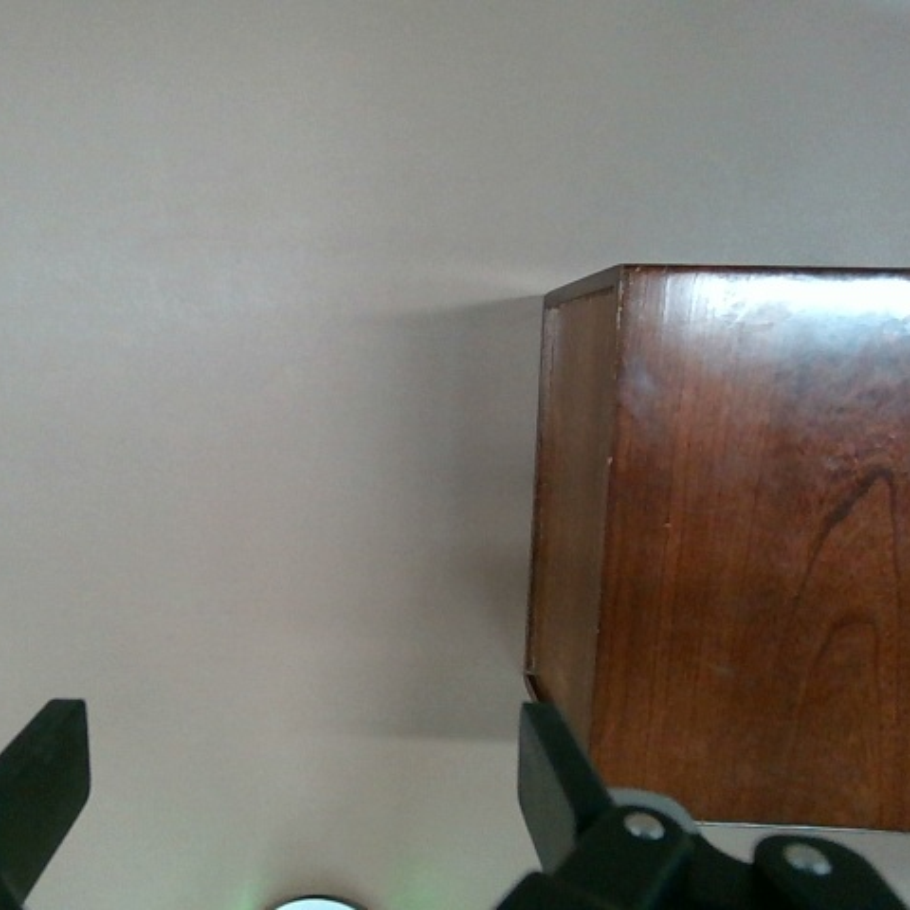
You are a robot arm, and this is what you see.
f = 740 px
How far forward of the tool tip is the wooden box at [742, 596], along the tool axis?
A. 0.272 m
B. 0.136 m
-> A. 0.272 m
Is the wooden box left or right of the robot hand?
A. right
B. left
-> A. right
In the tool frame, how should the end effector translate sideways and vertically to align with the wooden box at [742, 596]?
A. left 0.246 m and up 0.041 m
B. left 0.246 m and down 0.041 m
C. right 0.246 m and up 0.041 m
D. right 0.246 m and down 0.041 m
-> D. right 0.246 m and down 0.041 m
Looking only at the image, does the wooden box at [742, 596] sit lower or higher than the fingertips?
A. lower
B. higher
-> B. higher
